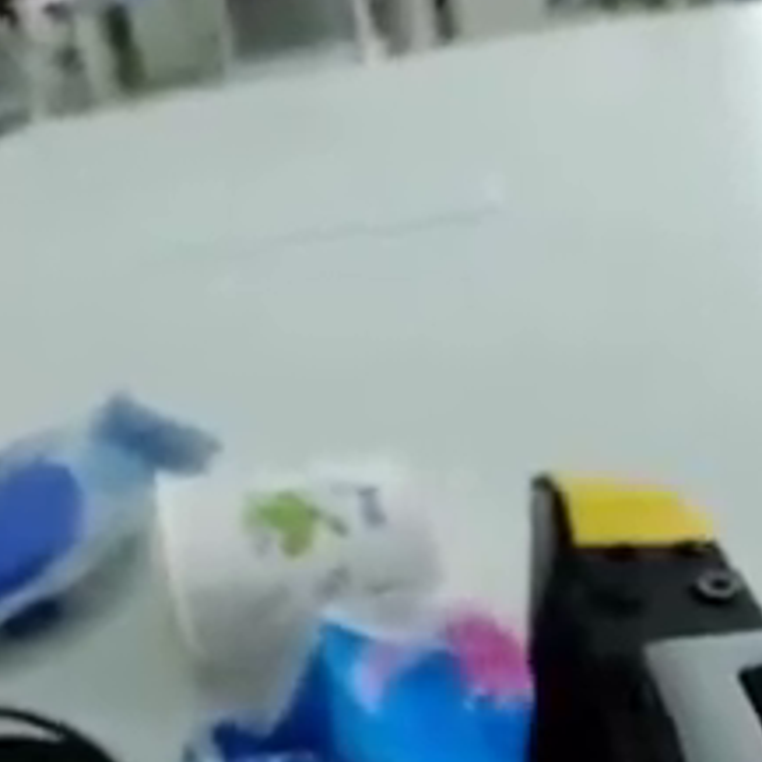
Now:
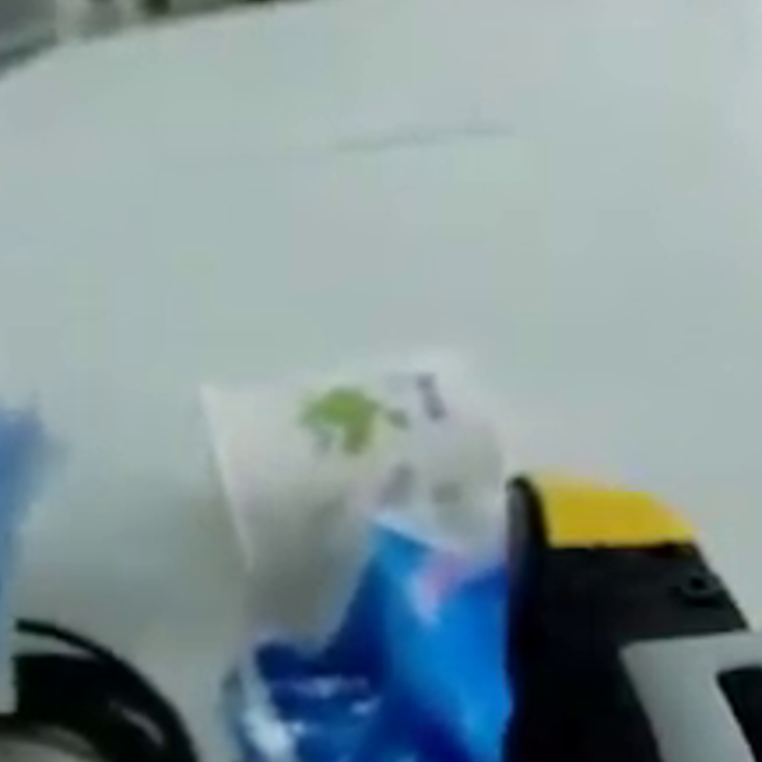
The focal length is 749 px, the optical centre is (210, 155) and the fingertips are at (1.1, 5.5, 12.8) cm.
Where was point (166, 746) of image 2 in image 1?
out of view
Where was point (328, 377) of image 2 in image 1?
[280, 478]
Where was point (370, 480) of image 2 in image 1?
[310, 581]
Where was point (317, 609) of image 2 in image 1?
[265, 694]
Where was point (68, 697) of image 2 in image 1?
out of view
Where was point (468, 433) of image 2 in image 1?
[405, 537]
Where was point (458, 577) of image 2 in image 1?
[397, 664]
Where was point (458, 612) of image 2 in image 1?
[397, 695]
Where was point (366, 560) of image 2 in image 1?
[310, 649]
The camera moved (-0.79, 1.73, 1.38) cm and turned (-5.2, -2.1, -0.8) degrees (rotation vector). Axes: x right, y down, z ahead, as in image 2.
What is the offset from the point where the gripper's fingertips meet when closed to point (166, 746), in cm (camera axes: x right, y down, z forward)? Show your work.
In image 1: out of view, so can't triangulate
Depth by eye ≈ 14.9 cm
Right of the camera ≈ -1.1 cm
Down from the camera ≈ 15.4 cm
Offset = (right, down, depth) - fingertips = (-1.1, 15.4, 14.9) - (1.1, 5.5, 12.8) = (-2.2, 9.9, 2.1) cm
Is that point where the fingertips would close? no
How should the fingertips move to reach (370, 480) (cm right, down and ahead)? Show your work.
In image 1: (310, 581)
Lens distortion: noticeable, but triangulation still works here
With the camera's turn undone = (310, 581) rotated by (5.2, 2.1, 0.8) degrees = (328, 499)
Shift in x = 328 - 370 = -42 px
Pixels from centre = 328 - 210 = 118 px
Depth = (focal length · move right - pixels from centre · move ahead) / shift = (749 · (-0.79) - 118 · 1.38) / (-42) = (-591.71 - 162.84) / (-42) = -754.55 / (-42) = 18.0 cm
Right of the camera ≈ 4.2 cm
Down from the camera ≈ 8.5 cm
Offset = (right, down, depth) - fingertips = (4.2, 8.5, 18.0) - (1.1, 5.5, 12.8) = (3.1, 3.0, 5.2) cm
Is that point where the fingertips would close? no
